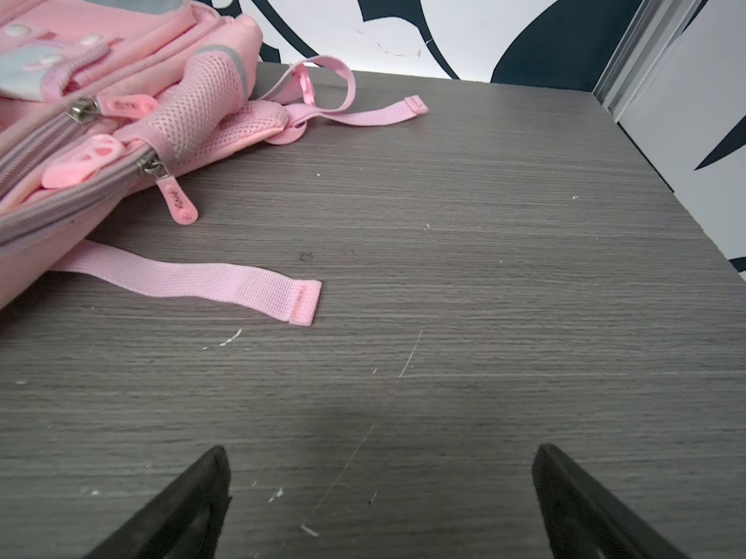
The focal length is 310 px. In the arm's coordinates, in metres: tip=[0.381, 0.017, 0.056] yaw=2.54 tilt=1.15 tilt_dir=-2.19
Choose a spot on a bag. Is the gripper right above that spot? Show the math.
Bag: pixel (113, 103)
Spot straight below the gripper: (378, 484)
Offset right in the image ≈ -0.153 m
Offset up in the image ≈ 0.167 m
Image right, in the arm's axes = (cos(yaw), sin(yaw)) = (cos(2.54), sin(2.54)) = (-0.824, 0.566)
Image up, in the arm's axes = (-sin(yaw), cos(yaw)) = (-0.566, -0.824)
Move = offset right × image right + offset up × image up = -0.153 × (-0.824, 0.566) + 0.167 × (-0.566, -0.824) = (0.032, -0.224) m
New position = tip + move = (0.381, 0.017) + (0.032, -0.224) = (0.413, -0.207) m
Length of the move = √(0.032² + (-0.224)²) = 0.226 m
Lined up (within 0.02 m)? 0.226 ≥ 0.02, so no
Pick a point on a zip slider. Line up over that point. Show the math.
Zip slider: pixel (182, 208)
Spot straight below the gripper: (378, 484)
Offset right in the image ≈ -0.121 m
Offset up in the image ≈ 0.133 m
Image right, in the arm's axes = (cos(yaw), sin(yaw)) = (cos(2.54), sin(2.54)) = (-0.824, 0.566)
Image up, in the arm's axes = (-sin(yaw), cos(yaw)) = (-0.566, -0.824)
Move = offset right × image right + offset up × image up = -0.121 × (-0.824, 0.566) + 0.133 × (-0.566, -0.824) = (0.024, -0.178) m
New position = tip + move = (0.381, 0.017) + (0.024, -0.178) = (0.405, -0.161) m
Length of the move = √(0.024² + (-0.178)²) = 0.180 m
Lined up already (within 0.02 m)? 0.180 ≥ 0.02, so no
